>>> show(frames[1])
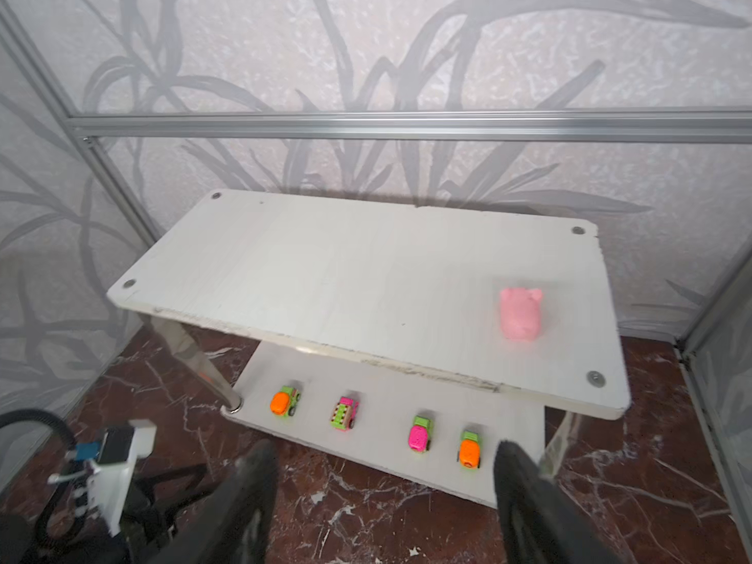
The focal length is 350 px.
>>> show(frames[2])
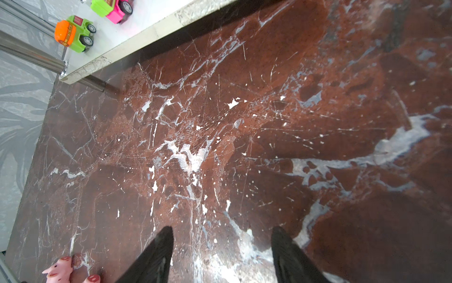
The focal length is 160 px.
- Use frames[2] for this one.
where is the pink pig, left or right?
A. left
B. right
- A. left
